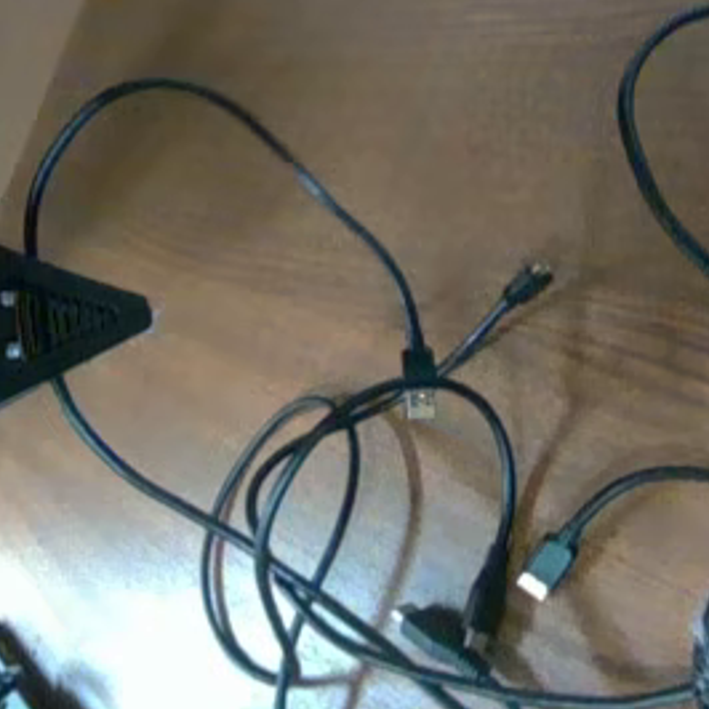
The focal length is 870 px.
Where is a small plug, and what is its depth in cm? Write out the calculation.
Position in the image: (550, 563)
Opposite edges: (530, 594), (566, 541)
Size in pixels = √((566 - 530)² + (594 - 541)²) = 64 px
Physical size ≈ 2.8 cm
Distance from the camera = focal length × physical size / size in pixels = 870 × 2.8 / 64 = 38.1 cm
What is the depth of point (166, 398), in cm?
62.4
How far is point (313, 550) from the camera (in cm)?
47.3
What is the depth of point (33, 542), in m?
0.695
